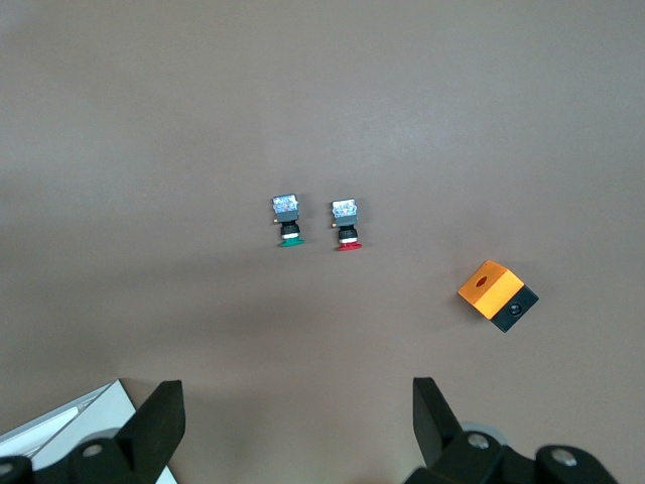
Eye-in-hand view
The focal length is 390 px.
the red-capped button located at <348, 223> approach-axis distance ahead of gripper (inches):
17.2
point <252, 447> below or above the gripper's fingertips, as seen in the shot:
below
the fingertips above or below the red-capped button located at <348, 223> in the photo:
below
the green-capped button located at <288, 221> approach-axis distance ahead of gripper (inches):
17.6
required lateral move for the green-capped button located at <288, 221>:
left
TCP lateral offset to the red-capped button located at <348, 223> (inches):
right by 2.0
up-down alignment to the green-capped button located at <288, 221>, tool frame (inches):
up by 1.7
